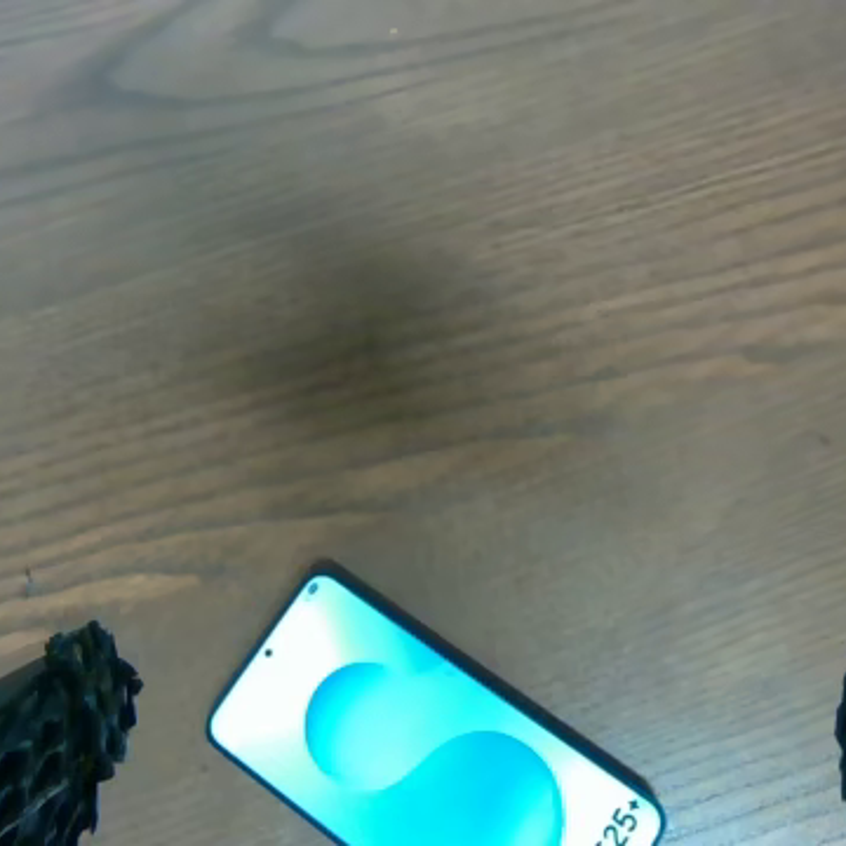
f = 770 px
Q: Still short of the phone after the jaws advance 20 centimetres straight ahead?
A: No.
Q: Does the phone appear on the left or right relative to the tool tip?
A: Left.
Q: State the up/down offset of the phone from the gripper's pointing line in the end effector's frame.
A: Down by 15.3 centimetres.
